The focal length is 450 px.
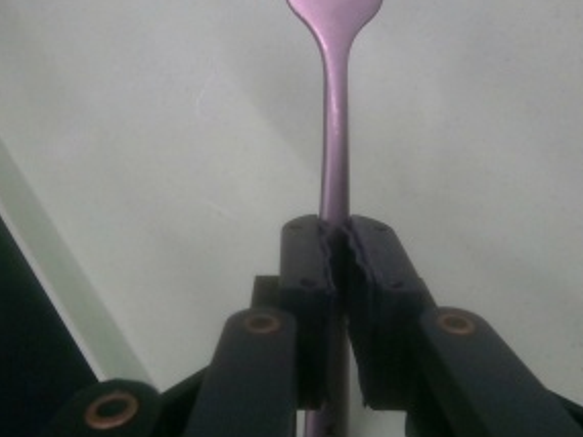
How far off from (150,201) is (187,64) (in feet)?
0.173

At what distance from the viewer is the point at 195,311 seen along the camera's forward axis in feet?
0.496

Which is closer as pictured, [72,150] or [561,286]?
[561,286]

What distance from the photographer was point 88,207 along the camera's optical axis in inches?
6.61

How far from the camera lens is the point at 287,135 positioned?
150mm

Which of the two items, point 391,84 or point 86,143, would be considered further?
point 86,143

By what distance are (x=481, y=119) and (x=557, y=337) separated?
6.6 centimetres

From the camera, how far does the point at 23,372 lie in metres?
0.166

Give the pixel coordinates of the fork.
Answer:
(336, 107)

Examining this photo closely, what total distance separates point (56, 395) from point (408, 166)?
0.148 m

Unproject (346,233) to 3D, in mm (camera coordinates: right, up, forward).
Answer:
(11, -3, 88)

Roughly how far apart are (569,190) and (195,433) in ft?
0.397

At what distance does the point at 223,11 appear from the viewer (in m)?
0.164

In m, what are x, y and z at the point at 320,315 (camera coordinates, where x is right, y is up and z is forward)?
(0.005, -0.016, 0.074)

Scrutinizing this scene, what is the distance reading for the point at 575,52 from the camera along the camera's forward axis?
129 millimetres

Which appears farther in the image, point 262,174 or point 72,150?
point 72,150

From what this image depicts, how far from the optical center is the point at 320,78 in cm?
15.0

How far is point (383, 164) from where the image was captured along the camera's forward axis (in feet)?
0.459
